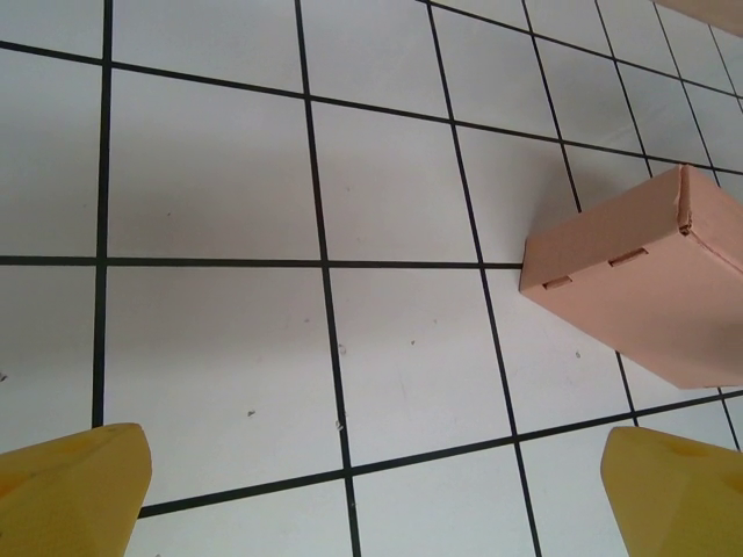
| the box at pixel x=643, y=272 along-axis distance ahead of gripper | 137 millimetres |
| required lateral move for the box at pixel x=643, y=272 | Right |
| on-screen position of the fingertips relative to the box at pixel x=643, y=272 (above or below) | Below |
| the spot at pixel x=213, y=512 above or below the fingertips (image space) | Below |
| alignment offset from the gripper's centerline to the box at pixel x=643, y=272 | Right by 134 millimetres and down by 24 millimetres |
